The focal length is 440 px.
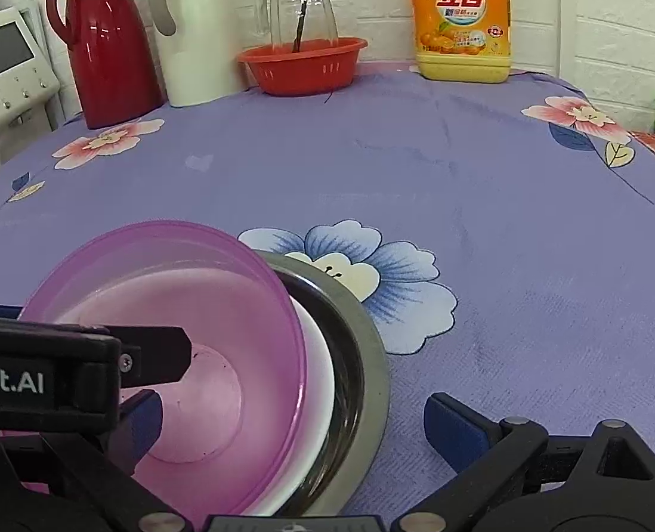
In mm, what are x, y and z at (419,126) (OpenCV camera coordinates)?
(93, -139, 424)

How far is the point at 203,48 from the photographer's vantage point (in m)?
0.564

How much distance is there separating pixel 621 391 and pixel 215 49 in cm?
62.5

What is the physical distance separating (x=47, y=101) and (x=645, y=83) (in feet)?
3.883

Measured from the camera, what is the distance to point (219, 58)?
1.918 ft

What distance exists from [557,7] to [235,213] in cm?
66.7

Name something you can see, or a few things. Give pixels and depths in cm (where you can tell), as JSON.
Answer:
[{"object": "dish soap bottle", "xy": [463, 11], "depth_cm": 52.6}, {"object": "red basket", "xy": [302, 63], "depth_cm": 53.1}, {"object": "white thermos", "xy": [191, 25], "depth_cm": 54.1}, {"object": "table", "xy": [505, 232], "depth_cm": 25.6}, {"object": "red thermos", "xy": [106, 41], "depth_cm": 55.8}, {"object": "glass jug", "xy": [297, 6]}]

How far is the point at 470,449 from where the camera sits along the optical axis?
10.1 cm

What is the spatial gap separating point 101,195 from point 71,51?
1.284 feet

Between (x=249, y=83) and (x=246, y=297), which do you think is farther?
(x=249, y=83)

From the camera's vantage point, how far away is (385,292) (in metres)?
0.223

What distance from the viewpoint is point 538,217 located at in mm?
267

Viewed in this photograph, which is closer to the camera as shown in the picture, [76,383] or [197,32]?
[76,383]

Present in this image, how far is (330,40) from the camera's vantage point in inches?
22.23

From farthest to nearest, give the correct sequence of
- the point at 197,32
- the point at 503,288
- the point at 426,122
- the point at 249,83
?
the point at 249,83, the point at 197,32, the point at 426,122, the point at 503,288

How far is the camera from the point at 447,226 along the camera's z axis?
267mm

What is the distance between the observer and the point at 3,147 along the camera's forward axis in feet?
2.132

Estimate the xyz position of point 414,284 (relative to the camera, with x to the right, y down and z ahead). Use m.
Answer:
(0.045, 0.009, 0.226)
